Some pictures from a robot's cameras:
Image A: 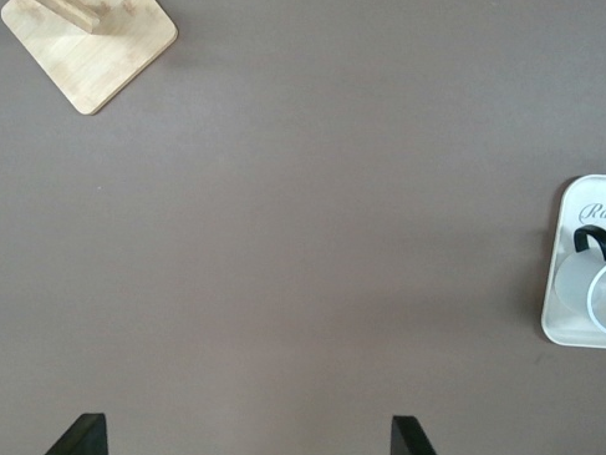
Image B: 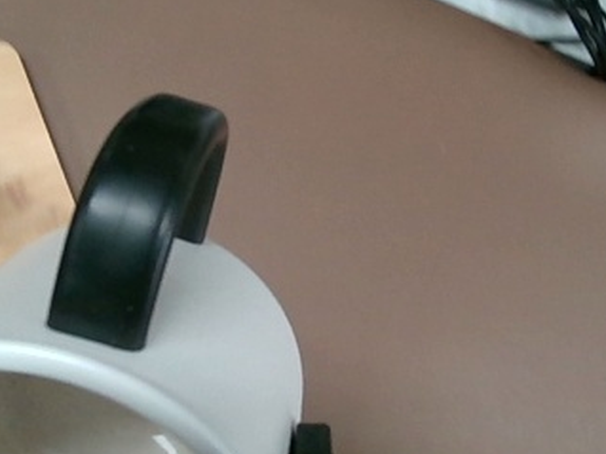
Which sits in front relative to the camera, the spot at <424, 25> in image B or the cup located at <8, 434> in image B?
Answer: The cup located at <8, 434> in image B is the nearer one.
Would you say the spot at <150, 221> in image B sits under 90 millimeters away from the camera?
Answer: No.
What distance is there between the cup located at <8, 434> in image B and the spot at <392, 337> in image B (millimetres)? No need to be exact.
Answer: About 351 millimeters apart.
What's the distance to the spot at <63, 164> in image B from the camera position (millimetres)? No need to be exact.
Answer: The camera is 486 millimeters from the spot at <63, 164> in image B.
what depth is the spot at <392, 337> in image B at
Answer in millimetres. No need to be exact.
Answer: Maybe 514 millimeters.
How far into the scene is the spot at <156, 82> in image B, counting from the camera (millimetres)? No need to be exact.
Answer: It's about 509 millimeters away.
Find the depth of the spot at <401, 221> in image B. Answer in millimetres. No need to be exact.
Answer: About 531 millimeters from the camera.
